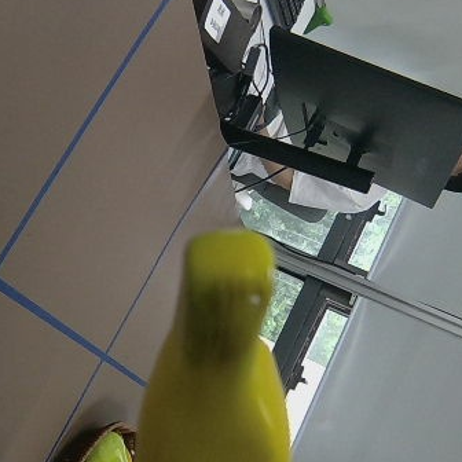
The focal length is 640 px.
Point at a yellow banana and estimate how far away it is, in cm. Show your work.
Position in the image: (212, 458)
Edges: (147, 391), (282, 391)
Size in pixels = 282 − 147 = 135 px
Real size ≈ 3.1 cm
Distance from the camera = focal length × real size / size in pixels = 640 × 3.1 / 135 = 14.7 cm
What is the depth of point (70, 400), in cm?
90.7
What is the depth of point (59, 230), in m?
0.686
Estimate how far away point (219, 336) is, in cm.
13.3
